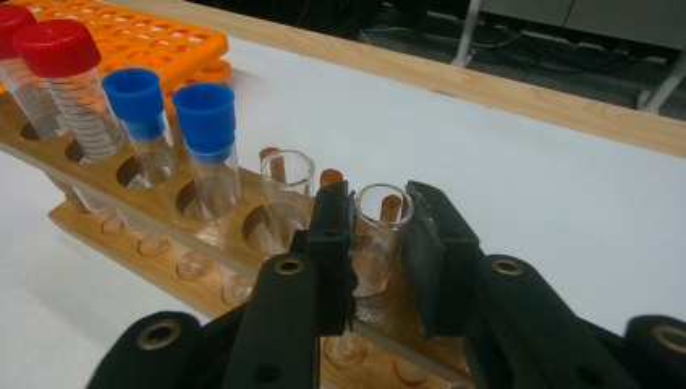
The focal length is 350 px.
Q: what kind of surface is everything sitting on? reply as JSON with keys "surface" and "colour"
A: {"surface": "tabletop", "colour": "white"}
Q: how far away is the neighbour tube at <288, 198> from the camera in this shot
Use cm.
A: 8.9
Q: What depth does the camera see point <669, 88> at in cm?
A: 124.8
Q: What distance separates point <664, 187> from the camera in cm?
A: 24.8
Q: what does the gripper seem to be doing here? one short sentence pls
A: It seems to be picking up or placing an open glass tube in a rack.
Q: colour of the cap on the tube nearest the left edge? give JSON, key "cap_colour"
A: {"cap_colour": "red"}
